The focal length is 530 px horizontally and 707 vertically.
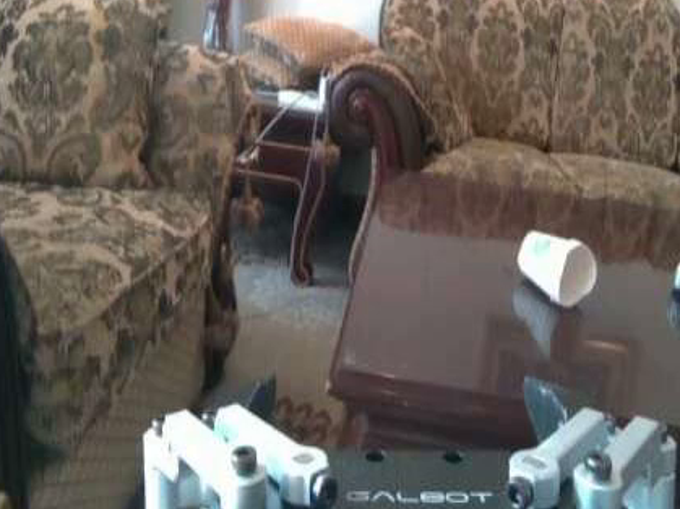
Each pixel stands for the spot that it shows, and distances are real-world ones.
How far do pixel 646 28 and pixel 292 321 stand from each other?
1736 mm

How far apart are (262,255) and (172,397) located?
996mm

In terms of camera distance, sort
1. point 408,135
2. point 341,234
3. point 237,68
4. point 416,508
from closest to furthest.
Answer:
point 416,508, point 237,68, point 408,135, point 341,234

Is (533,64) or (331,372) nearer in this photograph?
(331,372)

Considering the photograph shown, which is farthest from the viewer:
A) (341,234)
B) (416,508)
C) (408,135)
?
(341,234)

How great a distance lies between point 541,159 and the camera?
1.954 m

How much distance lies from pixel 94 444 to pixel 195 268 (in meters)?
0.317

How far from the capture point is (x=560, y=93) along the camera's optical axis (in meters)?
2.190

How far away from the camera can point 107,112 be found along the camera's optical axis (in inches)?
46.96

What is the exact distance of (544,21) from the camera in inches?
85.83

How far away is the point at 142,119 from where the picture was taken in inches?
48.60

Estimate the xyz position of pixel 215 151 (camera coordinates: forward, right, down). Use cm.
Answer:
(127.8, -29.6, -18.8)

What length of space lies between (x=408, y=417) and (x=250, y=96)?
0.926 m

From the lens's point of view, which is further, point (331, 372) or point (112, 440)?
point (112, 440)

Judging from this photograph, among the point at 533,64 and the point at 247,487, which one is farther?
the point at 533,64

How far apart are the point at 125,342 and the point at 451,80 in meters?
1.706

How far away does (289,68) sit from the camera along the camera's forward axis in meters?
2.124

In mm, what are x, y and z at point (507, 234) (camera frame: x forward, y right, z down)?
(1019, 331, -31)

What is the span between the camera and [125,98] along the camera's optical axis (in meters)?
1.214

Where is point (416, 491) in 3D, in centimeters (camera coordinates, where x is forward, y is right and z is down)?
(13.4, 2.0, 4.5)

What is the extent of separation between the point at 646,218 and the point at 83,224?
1.216 meters

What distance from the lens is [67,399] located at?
0.805 m

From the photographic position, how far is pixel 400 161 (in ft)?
5.856
